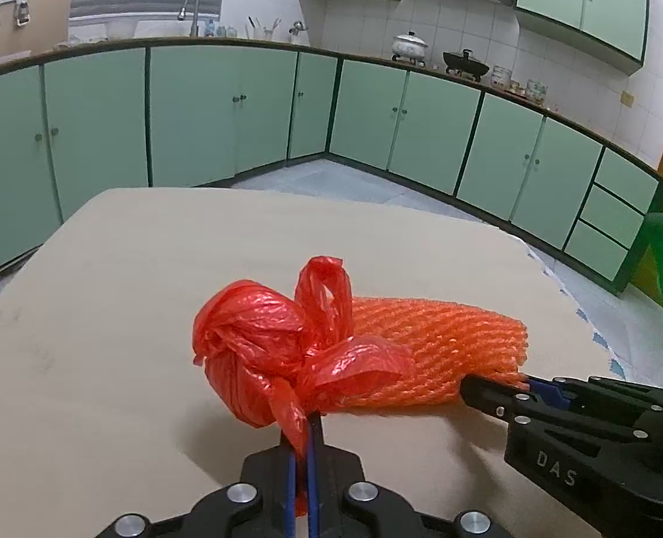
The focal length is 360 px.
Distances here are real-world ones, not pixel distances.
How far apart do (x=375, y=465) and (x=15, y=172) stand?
4.498 ft

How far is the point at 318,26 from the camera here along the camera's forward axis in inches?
96.20

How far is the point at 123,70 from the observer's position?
1.045m

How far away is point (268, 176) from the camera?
1982 mm

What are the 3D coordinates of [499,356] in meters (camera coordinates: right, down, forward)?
(0.099, 0.047, 0.188)

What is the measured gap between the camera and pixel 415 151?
2.103 metres

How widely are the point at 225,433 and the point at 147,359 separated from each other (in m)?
0.070

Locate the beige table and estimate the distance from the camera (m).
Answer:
(64,352), 0.176 m

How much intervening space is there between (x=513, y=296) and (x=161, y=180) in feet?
4.966

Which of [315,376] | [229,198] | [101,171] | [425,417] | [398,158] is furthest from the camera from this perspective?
[398,158]

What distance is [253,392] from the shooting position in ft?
0.386

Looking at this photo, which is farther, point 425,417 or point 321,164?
point 321,164

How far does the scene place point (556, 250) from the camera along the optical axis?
180.0 centimetres

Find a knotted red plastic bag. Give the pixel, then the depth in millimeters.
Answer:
(264, 340), 124 millimeters

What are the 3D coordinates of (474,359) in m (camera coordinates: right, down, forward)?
(0.083, 0.049, 0.190)

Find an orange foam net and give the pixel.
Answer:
(441, 346)

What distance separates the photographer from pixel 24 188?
0.902 meters

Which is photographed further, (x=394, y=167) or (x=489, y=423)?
(x=394, y=167)

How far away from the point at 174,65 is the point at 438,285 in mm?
1459

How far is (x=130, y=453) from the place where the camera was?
0.445ft
